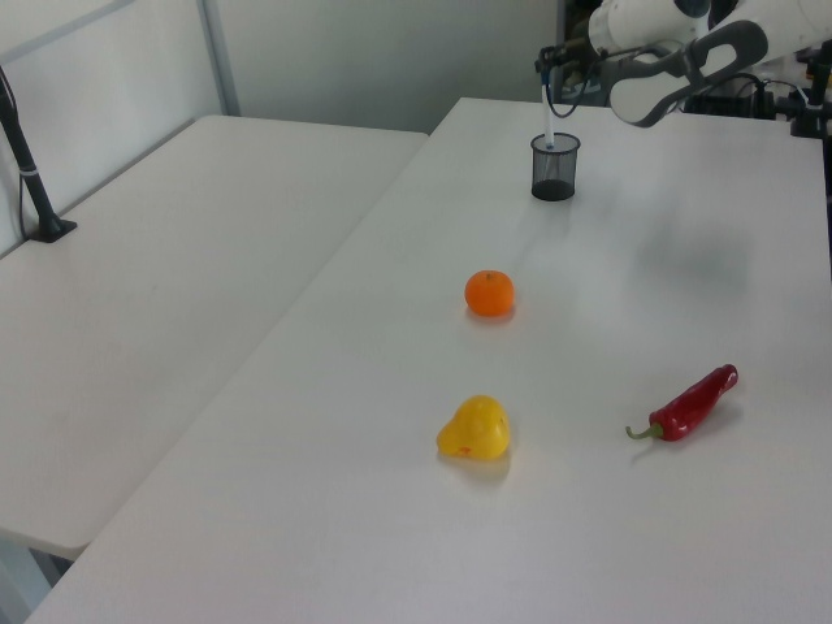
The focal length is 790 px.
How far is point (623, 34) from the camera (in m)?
1.199
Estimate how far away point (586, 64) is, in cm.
131.0
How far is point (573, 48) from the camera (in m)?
1.300
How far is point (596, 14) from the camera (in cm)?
124.4
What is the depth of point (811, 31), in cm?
96.6
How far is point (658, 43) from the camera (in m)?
1.183
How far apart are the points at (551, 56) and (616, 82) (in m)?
0.205
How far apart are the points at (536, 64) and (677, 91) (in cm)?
37.9
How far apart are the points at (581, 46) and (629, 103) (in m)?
0.190
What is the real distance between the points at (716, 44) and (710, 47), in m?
0.010
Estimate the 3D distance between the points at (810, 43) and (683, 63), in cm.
15.4
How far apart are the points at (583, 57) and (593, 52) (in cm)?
2.6
